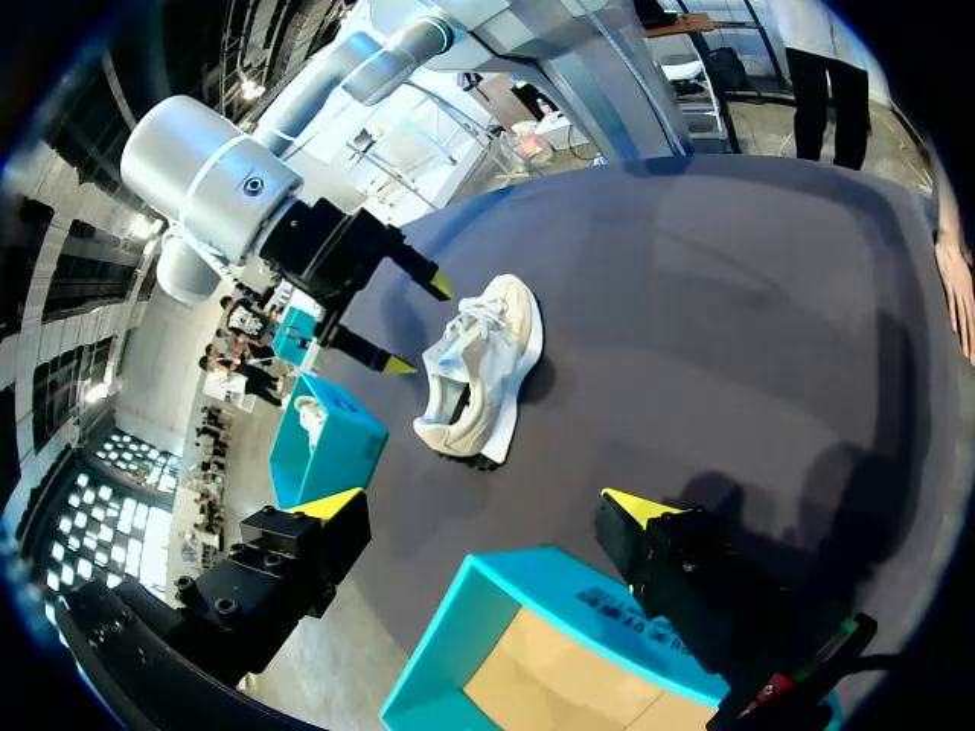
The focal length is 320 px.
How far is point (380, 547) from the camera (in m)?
0.522
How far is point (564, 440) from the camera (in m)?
0.376
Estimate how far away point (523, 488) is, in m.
0.388
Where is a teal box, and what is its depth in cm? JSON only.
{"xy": [299, 323], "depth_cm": 149.4}
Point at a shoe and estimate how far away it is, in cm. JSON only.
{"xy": [482, 358], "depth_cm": 39.3}
